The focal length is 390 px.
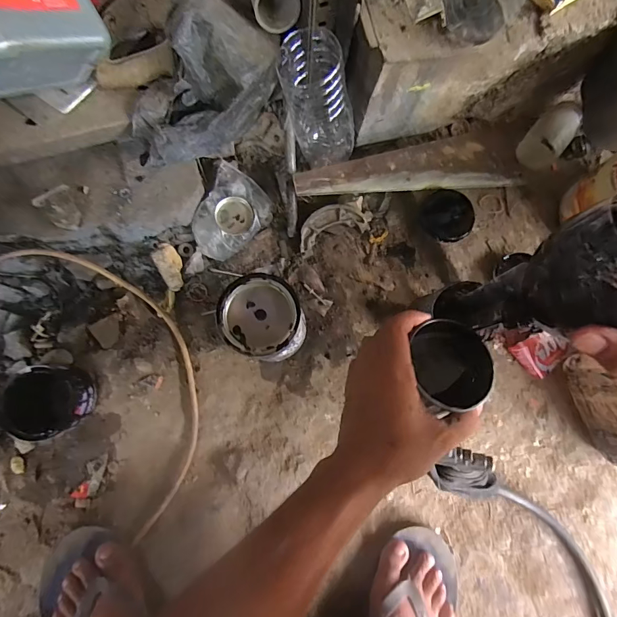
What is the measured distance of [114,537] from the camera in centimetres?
55.3

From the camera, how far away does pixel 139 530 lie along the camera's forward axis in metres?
0.557

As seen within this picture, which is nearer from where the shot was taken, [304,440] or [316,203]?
[304,440]

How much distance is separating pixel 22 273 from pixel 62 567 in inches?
16.62

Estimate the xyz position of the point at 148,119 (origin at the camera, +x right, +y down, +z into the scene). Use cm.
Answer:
(-22.4, -26.5, 54.5)

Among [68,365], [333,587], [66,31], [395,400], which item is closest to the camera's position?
[395,400]

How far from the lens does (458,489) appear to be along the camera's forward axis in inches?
17.84

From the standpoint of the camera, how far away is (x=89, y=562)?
52.8 cm

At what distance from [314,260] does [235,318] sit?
0.199 metres

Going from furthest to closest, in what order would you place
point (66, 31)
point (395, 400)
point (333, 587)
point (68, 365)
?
1. point (68, 365)
2. point (333, 587)
3. point (66, 31)
4. point (395, 400)

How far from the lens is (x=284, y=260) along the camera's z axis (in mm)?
645

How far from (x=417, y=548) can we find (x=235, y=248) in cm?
51.2

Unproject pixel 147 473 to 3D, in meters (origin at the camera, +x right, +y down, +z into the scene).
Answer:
(-0.241, 0.247, 0.582)

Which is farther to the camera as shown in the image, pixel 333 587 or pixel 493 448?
pixel 493 448

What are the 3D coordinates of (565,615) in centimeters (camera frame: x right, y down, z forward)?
(36.8, 43.9, 55.7)

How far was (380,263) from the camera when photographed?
0.633 meters

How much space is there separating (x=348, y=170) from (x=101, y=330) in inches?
18.01

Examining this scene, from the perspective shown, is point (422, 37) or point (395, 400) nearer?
point (395, 400)

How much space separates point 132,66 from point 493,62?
0.479 meters

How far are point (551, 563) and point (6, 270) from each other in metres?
0.920

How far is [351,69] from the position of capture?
55.2 centimetres

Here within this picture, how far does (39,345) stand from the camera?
0.590 meters

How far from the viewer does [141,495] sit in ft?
1.882
